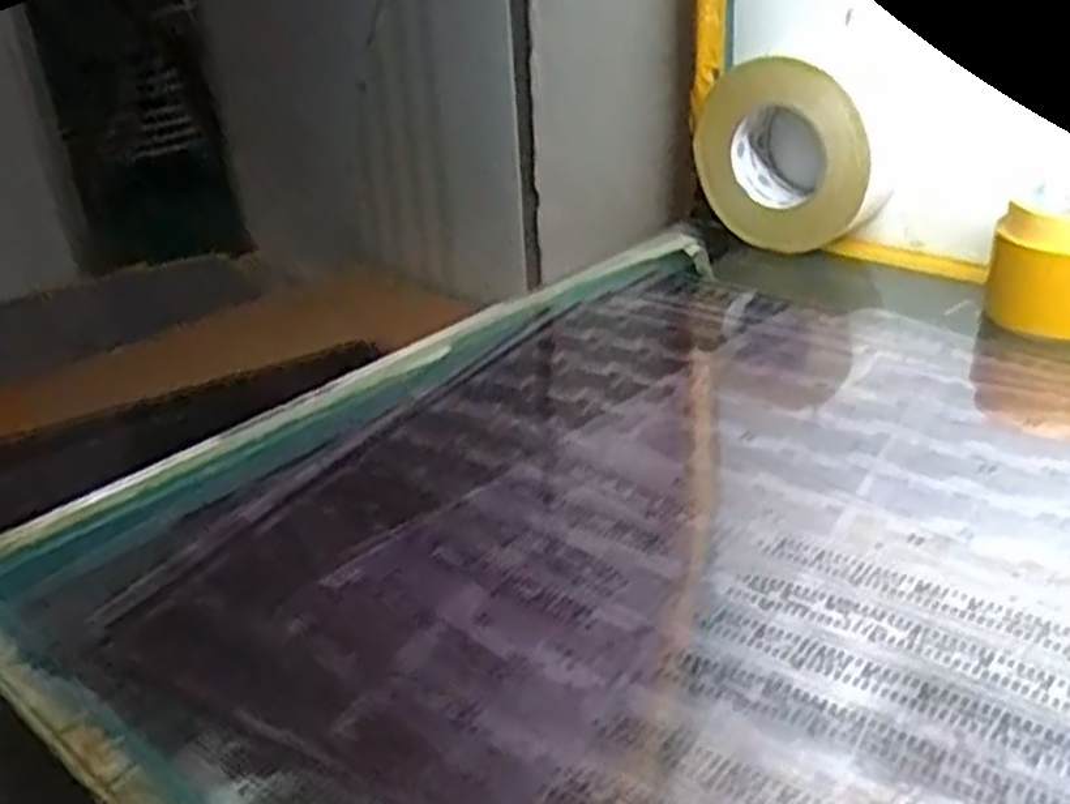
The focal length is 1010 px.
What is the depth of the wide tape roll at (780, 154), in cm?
74.8
